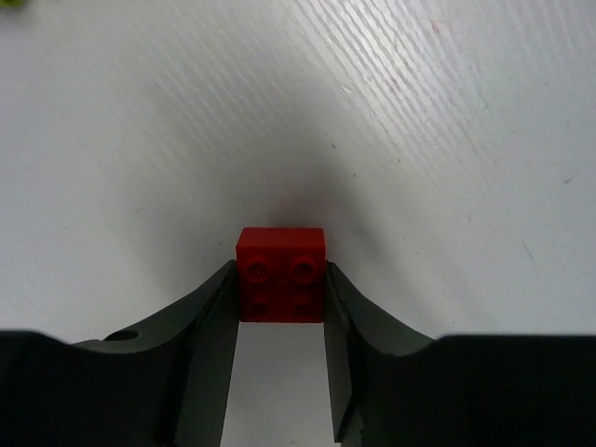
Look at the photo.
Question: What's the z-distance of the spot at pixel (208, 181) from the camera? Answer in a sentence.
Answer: The camera depth at the spot at pixel (208, 181) is 0.147 meters.

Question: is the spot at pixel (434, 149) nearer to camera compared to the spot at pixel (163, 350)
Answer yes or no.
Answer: no

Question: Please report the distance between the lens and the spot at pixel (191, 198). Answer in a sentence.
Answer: In camera coordinates, the spot at pixel (191, 198) has a depth of 0.150 meters.

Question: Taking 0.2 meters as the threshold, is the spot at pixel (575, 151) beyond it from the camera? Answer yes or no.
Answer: no

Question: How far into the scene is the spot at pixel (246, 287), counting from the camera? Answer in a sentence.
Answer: The spot at pixel (246, 287) sits 0.138 meters from the camera.

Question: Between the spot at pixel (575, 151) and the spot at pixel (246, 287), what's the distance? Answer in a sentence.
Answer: The estimated distance from the spot at pixel (246, 287) to the spot at pixel (575, 151) is 0.134 meters.

